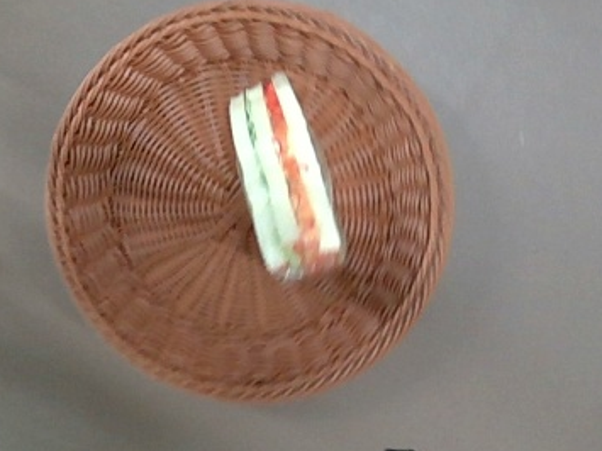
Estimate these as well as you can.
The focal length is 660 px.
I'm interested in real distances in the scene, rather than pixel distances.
| distance pixel (558, 236) to pixel (451, 92) | 140mm |
| d(pixel (217, 404), pixel (399, 90)) | 298mm |
| farther object (pixel (558, 236) | pixel (399, 90)) | pixel (558, 236) |
| lens-to-pixel (209, 0) distance | 494mm |
| depth to pixel (451, 92) | 506mm |
